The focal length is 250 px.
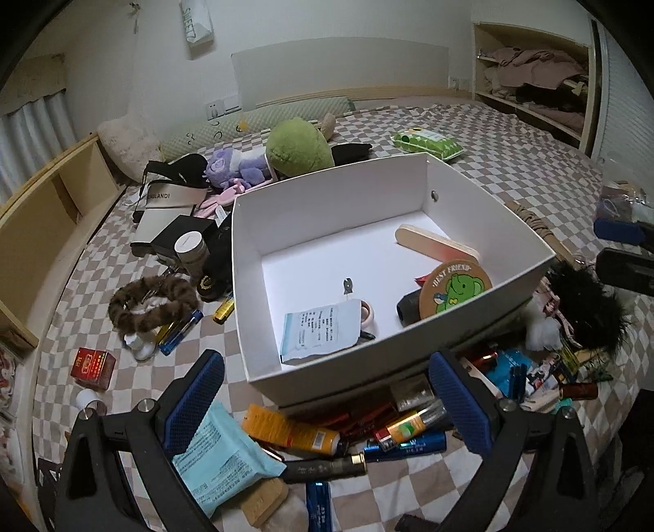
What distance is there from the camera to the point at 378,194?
376mm

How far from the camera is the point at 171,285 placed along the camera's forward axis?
1.153 feet

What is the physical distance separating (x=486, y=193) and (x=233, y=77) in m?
1.147

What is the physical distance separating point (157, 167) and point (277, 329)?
0.443 metres

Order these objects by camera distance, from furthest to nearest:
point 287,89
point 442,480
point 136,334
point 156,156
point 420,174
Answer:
point 287,89 > point 156,156 > point 420,174 > point 136,334 > point 442,480

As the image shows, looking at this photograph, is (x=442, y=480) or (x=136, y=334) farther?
(x=136, y=334)

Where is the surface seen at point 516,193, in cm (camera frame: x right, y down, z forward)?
(46.4, -21.0, 44.8)

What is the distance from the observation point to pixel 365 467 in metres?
0.183

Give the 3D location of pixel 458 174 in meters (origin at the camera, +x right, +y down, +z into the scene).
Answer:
(0.187, -0.149, 0.293)

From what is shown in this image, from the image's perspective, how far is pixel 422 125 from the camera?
77.2 cm

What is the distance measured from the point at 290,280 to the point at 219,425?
8.58 inches

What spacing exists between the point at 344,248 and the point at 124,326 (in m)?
0.350

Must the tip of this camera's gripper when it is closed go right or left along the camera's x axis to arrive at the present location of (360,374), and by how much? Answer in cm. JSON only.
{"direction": "right", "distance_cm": 2.9}

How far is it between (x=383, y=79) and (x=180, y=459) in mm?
1518

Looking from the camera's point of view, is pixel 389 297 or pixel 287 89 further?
pixel 287 89

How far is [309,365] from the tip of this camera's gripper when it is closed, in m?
0.029

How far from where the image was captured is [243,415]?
0.775 feet

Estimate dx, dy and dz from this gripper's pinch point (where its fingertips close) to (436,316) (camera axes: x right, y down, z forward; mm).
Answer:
(77, -10, 28)

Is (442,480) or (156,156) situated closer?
(442,480)

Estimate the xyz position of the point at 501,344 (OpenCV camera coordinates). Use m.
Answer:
(0.210, 0.076, 0.238)

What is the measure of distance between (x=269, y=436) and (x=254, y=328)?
108 millimetres

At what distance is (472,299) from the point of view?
0.162 metres

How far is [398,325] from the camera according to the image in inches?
11.23

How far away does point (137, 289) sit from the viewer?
1.129ft

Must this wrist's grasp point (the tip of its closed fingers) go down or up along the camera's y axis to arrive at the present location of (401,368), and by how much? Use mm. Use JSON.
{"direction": "down", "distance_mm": 44}

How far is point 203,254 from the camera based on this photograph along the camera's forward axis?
1.176ft

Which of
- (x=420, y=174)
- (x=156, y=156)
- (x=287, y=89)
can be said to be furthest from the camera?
(x=287, y=89)
